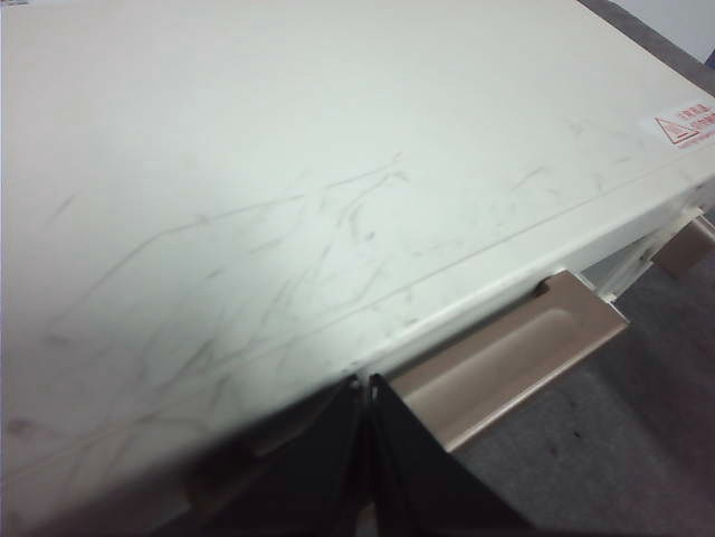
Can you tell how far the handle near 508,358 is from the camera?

Roughly 14.6 cm.

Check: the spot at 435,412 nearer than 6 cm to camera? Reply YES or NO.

NO.

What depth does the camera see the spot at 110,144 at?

Roughly 15.7 cm.

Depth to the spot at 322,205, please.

Roughly 15.4 cm.

